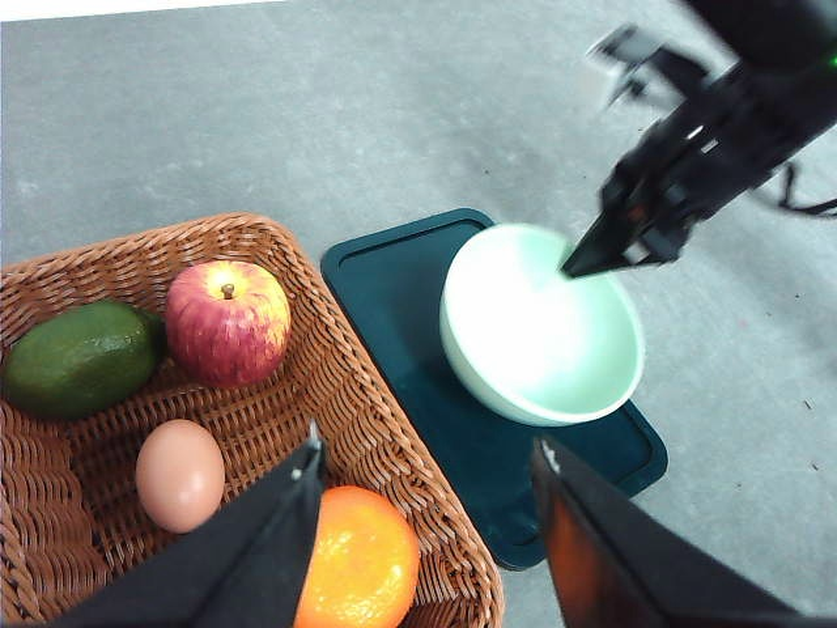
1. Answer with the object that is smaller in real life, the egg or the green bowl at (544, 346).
egg
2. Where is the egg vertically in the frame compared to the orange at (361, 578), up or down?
up
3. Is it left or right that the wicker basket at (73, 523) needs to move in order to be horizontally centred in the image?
right
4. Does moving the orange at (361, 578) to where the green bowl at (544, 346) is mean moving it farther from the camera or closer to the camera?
farther
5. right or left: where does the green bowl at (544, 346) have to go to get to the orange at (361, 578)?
left
